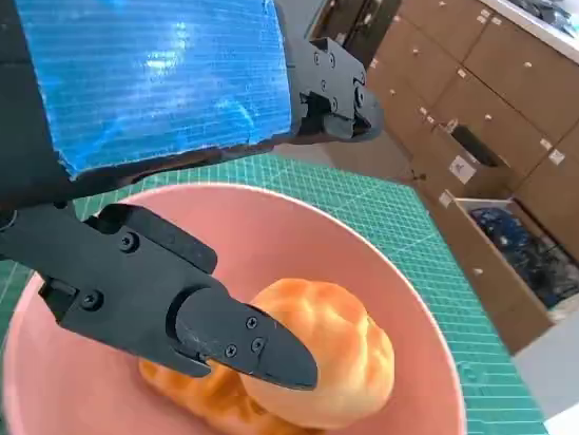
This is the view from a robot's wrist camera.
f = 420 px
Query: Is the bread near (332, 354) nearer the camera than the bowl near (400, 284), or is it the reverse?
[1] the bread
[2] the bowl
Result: [1]
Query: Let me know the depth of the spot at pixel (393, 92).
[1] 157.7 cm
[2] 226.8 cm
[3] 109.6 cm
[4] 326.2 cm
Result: [2]
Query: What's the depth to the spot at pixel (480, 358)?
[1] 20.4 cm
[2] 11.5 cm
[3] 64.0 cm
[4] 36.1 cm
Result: [4]
